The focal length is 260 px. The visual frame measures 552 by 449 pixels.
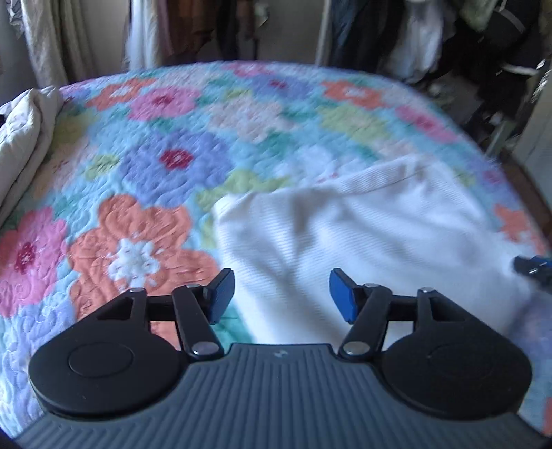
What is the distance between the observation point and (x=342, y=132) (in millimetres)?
419

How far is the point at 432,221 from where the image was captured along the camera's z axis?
251mm

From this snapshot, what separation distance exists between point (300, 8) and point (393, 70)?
52.2 centimetres

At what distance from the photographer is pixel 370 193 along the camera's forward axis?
10.82 inches

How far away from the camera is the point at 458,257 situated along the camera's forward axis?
0.703 feet

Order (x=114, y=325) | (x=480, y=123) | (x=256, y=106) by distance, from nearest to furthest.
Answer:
(x=114, y=325)
(x=256, y=106)
(x=480, y=123)

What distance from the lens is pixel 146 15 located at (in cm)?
59.8

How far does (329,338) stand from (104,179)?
1.069 feet

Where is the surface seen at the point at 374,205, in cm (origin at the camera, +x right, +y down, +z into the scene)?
(10.2, -1.0, 26.4)

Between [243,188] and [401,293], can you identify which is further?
[243,188]

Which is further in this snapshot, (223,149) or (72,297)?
(223,149)

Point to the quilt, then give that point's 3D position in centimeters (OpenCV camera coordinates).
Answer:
(242, 114), at (-6.5, -17.4, 42.3)

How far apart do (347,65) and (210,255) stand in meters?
0.972

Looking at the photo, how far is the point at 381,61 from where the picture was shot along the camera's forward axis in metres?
0.953

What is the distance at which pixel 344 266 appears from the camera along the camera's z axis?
0.209 m

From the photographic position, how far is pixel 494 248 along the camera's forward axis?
0.223m

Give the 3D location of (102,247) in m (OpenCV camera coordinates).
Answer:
(-0.188, 0.035, 0.226)

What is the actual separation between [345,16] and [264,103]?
67.3 cm
